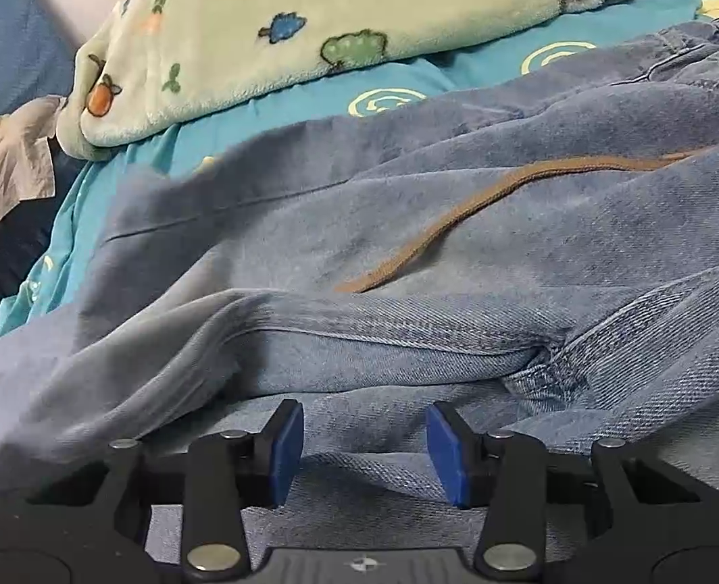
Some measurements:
**The spot at pixel [184, 155] or the spot at pixel [529, 248], which one's closer?**
The spot at pixel [529, 248].

**the depth at the spot at pixel [570, 61]?**
30.1 centimetres.

**So how far is the spot at pixel [184, 155] from the spot at pixel [570, 61]?**
40.4 centimetres.

**Taking depth into account, what's the distance between the spot at pixel [478, 154] and the spot at pixel [204, 23]?**
45.7 centimetres.

**Which of these is closer to the viewer: the spot at pixel [478, 154] or the spot at pixel [112, 188]?**
The spot at pixel [478, 154].

